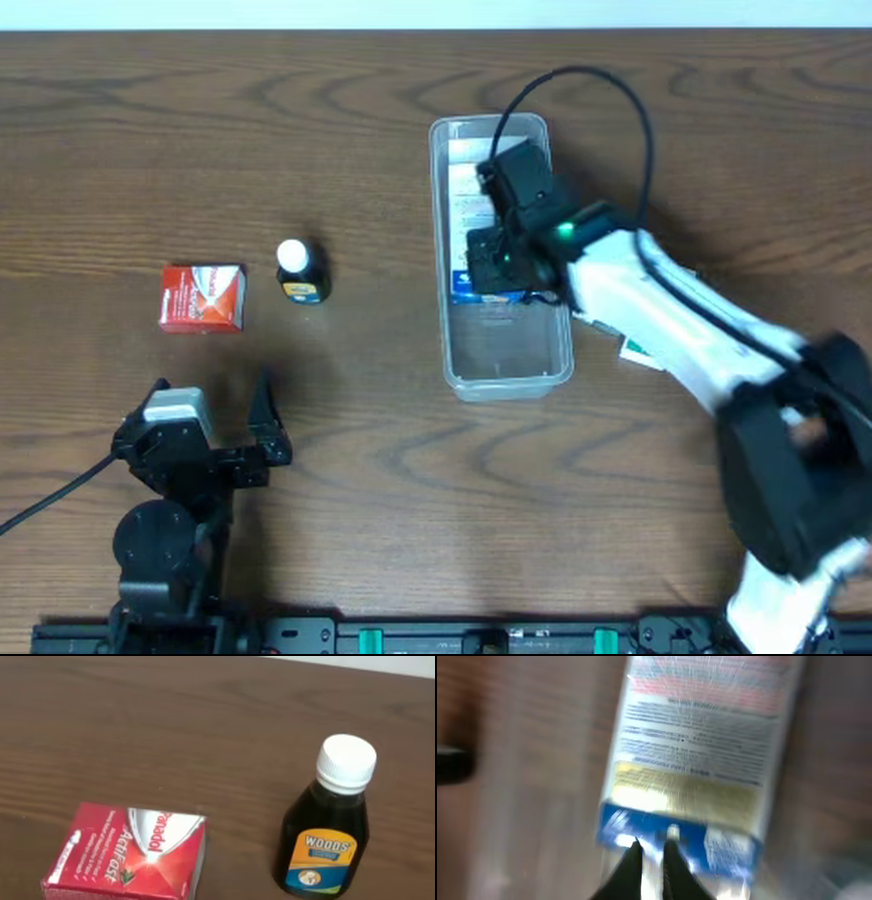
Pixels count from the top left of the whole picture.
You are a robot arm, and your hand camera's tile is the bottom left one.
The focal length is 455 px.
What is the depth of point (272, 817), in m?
0.360
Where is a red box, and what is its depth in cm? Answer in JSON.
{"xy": [129, 865], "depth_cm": 26.6}
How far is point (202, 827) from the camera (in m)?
0.293
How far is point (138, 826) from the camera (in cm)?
28.9
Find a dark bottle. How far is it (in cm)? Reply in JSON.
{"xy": [328, 819], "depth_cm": 25.8}
